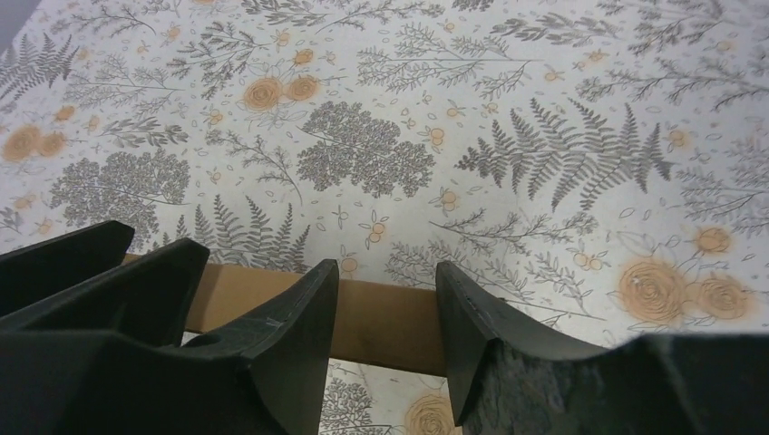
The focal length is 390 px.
| the cardboard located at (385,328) distance from fingertips | 0.023 m |
